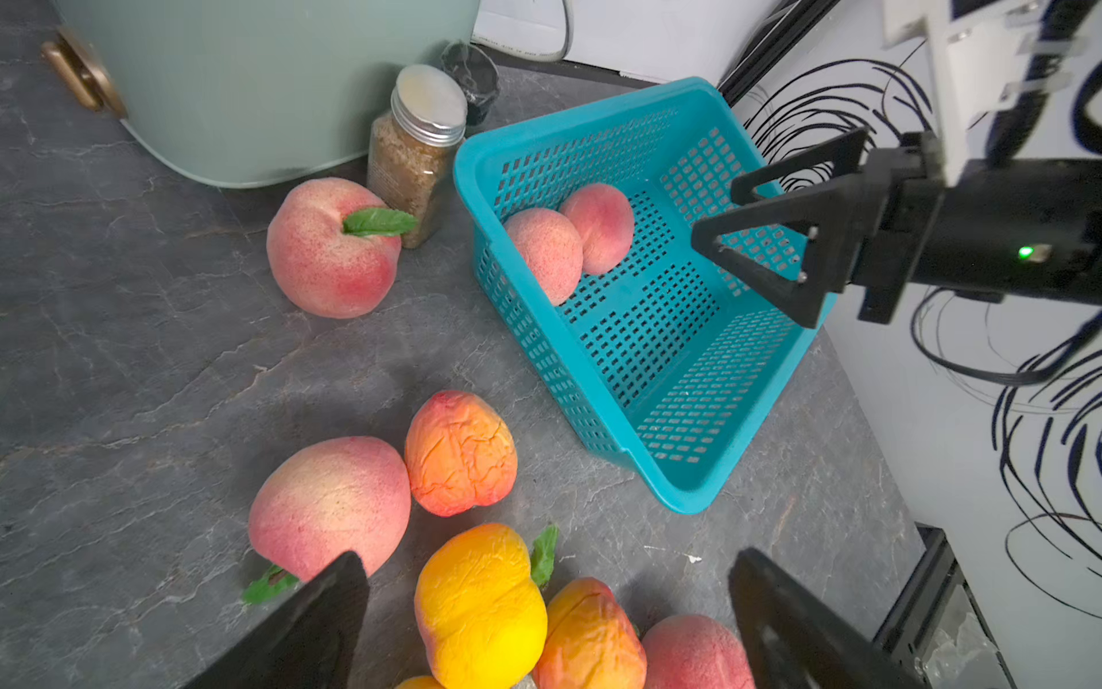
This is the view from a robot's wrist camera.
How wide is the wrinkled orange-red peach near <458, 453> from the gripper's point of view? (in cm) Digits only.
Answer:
6.5
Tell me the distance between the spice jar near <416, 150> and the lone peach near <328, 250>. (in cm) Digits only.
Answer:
7.7
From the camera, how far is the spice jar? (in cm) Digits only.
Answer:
23.4
